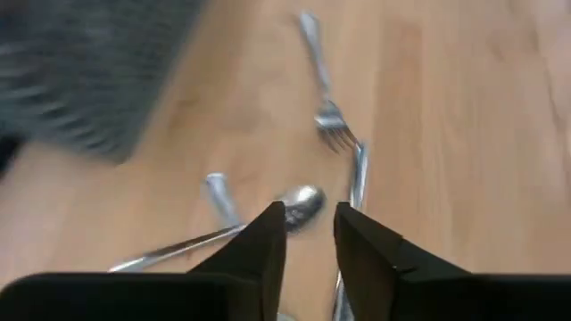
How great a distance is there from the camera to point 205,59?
0.292m

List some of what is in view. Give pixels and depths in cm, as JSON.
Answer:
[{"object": "spoon", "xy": [299, 205], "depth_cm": 24.4}]

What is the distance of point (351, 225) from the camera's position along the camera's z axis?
9.1 cm

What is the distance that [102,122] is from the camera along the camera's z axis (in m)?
0.209

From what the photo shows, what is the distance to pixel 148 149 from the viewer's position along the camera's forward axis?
0.825 feet

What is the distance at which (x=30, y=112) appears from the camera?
0.185m

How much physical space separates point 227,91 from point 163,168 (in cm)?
9.5

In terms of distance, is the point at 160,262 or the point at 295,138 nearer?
the point at 160,262

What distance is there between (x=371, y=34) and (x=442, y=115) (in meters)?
0.120

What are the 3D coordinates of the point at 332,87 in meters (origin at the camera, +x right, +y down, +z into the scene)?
(0.045, -0.076, 0.292)

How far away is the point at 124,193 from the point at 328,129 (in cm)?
18.5

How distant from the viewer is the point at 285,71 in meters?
0.295

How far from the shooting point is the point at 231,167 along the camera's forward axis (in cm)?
25.2

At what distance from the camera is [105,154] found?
23.4cm

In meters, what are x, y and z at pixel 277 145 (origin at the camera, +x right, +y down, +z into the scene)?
(-0.010, -0.016, 0.263)

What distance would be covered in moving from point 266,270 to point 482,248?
0.828 feet

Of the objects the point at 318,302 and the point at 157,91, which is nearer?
the point at 318,302
